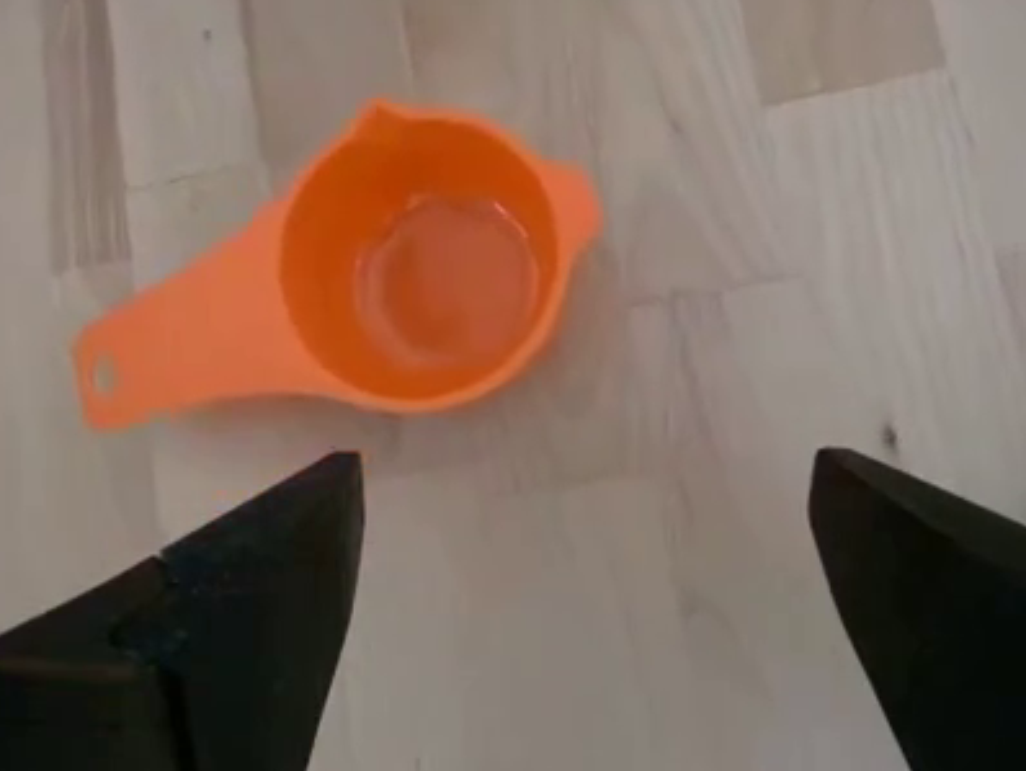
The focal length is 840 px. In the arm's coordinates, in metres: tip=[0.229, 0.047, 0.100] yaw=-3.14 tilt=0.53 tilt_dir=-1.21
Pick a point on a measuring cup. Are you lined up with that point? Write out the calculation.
Measuring cup: at (377, 300)
Going straight down, the gripper lands at: (632, 468)
Error right in the image ≈ -0.069 m
Error up in the image ≈ 0.045 m
Image right, in the arm's axes = (cos(yaw), sin(yaw)) = (cos(-3.14), sin(-3.14)) = (-1.000, -0.002)
Image up, in the arm's axes = (-sin(yaw), cos(yaw)) = (0.002, -1.000)
Move = error right × image right + error up × image up = -0.069 × (-1.000, -0.002) + 0.045 × (0.002, -1.000) = (0.069, -0.045) m
Target = tip + move = (0.229, 0.047) + (0.069, -0.045) = (0.298, 0.002) m
Distance to move = √(0.069² + (-0.045)²) = 0.082 m
Lined up (within 0.02 m)? 0.082 ≥ 0.02, so no
